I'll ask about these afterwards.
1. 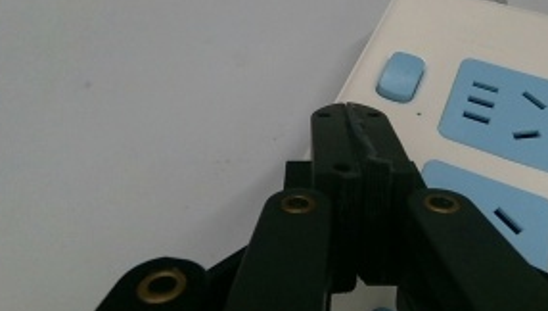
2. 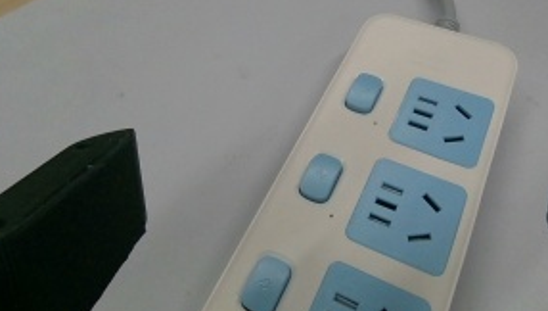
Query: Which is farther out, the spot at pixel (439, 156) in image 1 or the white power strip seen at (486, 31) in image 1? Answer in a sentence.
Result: It's the white power strip seen at (486, 31) in image 1.
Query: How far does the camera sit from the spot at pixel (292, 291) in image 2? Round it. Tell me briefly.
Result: About 14 centimetres from the camera.
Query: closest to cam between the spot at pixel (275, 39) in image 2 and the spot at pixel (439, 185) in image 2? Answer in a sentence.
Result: The spot at pixel (439, 185) in image 2 is closer to the camera.
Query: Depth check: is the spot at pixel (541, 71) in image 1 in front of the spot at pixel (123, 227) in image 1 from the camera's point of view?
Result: Yes.
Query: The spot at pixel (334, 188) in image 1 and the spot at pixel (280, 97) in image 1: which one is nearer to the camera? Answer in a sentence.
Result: The spot at pixel (334, 188) in image 1 is the nearer one.
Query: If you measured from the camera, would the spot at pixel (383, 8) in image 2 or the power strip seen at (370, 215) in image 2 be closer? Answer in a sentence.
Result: The closer one is the power strip seen at (370, 215) in image 2.
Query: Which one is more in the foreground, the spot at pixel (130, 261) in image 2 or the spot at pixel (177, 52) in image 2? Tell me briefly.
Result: the spot at pixel (130, 261) in image 2
